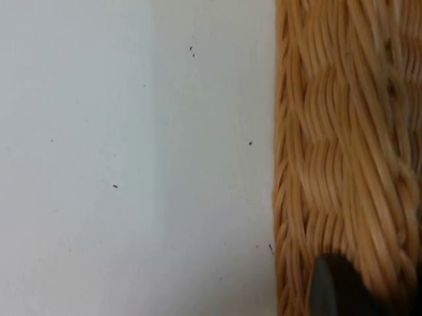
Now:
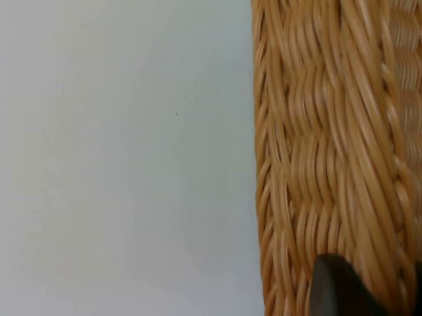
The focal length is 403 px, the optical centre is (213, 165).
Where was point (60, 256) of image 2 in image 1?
out of view
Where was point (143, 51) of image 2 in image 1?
out of view
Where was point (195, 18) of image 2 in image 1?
out of view
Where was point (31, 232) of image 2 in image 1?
out of view
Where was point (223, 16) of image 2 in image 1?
out of view
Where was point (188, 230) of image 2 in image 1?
out of view
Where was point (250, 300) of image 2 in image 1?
out of view
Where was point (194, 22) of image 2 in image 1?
out of view
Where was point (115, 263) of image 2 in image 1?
out of view
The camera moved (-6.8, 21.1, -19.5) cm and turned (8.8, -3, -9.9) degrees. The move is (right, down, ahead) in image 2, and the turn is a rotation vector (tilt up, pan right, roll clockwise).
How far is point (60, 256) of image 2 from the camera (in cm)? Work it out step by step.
Match in image 1: out of view, so can't triangulate
Depth ~ 22.8 cm
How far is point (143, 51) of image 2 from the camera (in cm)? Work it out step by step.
Match in image 1: out of view, so can't triangulate
Depth ~ 27.1 cm
